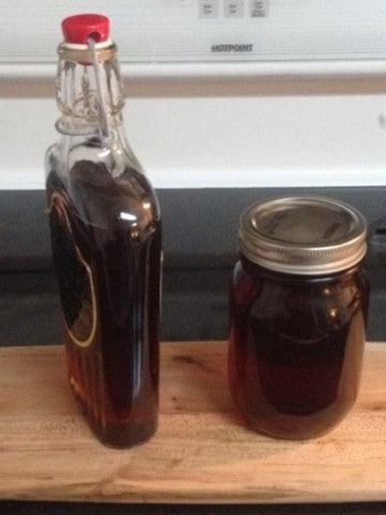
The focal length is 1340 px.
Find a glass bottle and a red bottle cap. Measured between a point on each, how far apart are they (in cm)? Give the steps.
Glass bottle: pixel (103, 244), depth: about 72.6 cm
Red bottle cap: pixel (86, 28), depth: about 70.9 cm
Difference in the image plane: about 11.4 cm
Depth difference = 72.6 - 70.9 = 1.7 cm
Total distance = sqrt(difference in the image plane^2 + depth difference^2) = sqrt(11.4^2 + 1.7^2) = 11.5 cm
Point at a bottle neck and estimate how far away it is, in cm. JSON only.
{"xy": [89, 90], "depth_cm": 73.6}
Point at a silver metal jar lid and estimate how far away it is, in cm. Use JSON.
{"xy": [302, 235], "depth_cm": 76.4}
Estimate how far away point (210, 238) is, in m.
0.951
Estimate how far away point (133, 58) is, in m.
0.924
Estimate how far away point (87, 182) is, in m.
0.739
